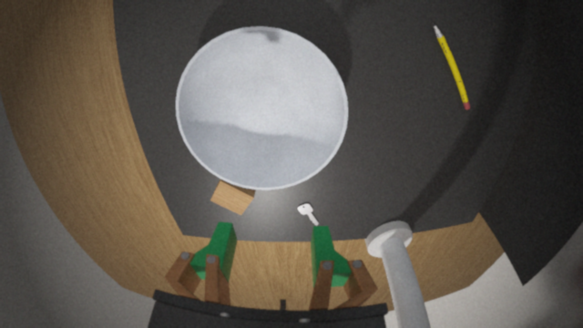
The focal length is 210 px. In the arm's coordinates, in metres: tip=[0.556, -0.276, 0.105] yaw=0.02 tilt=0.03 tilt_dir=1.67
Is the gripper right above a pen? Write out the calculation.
Pen: at (453, 67)
Going straight down, the gripper lands at: (283, 134)
Gap right in the image ≈ 0.199 m
Gap up in the image ≈ 0.101 m
Image right, in the arm's axes = (cos(yaw), sin(yaw)) = (cos(0.02), sin(0.02)) = (1.000, 0.020)
Image up, in the arm's axes = (-sin(yaw), cos(yaw)) = (-0.020, 1.000)
Move = gap right × image right + gap up × image up = 0.199 × (1.000, 0.020) + 0.101 × (-0.020, 1.000) = (0.197, 0.105) m
Target = tip + move = (0.556, -0.276) + (0.197, 0.105) = (0.753, -0.171) m
Distance to move = √(0.197² + 0.105²) = 0.223 m
Lined up (within 0.02 m)? 0.223 ≥ 0.02, so no
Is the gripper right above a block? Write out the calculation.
Block: at (232, 196)
Going straight down, the gripper lands at: (283, 134)
Gap right in the image ≈ -0.058 m
Gap up in the image ≈ -0.062 m
Image right, in the arm's axes = (cos(yaw), sin(yaw)) = (cos(0.02), sin(0.02)) = (1.000, 0.020)
Image up, in the arm's axes = (-sin(yaw), cos(yaw)) = (-0.020, 1.000)
Move = gap right × image right + gap up × image up = -0.058 × (1.000, 0.020) + (-0.062) × (-0.020, 1.000) = (-0.057, -0.063) m
Target = tip + move = (0.556, -0.276) + (-0.057, -0.063) = (0.499, -0.339) m
Distance to move = √((-0.057)² + (-0.063)²) = 0.085 m
Lined up (within 0.02 m)? 0.085 ≥ 0.02, so no
